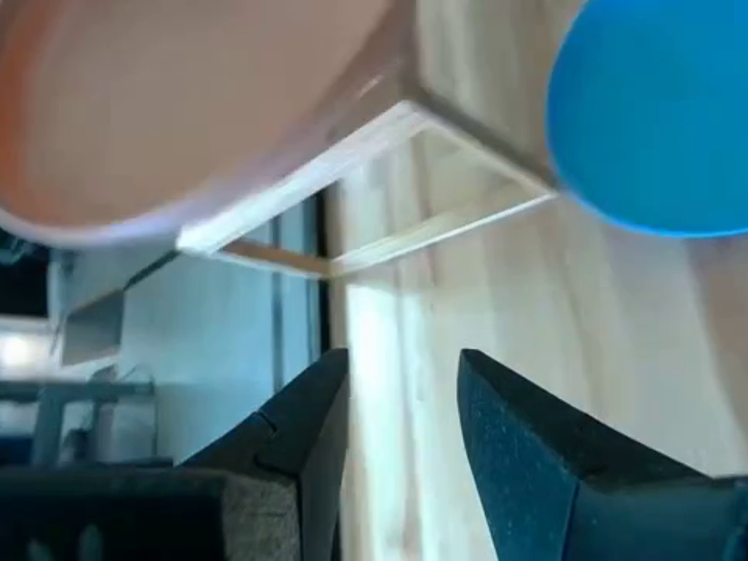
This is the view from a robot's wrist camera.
Move the jaws to point at the blue plate located at (705,92): how far each way?
Options: left 8 inches, down 2 inches | right 8 inches, up 2 inches | right 8 inches, down 2 inches | left 8 inches, up 2 inches
right 8 inches, up 2 inches
Moving forward 20 inches along where it's aimed, does the hand stay short of the blue plate located at (705,92)?
Options: No | Yes
No
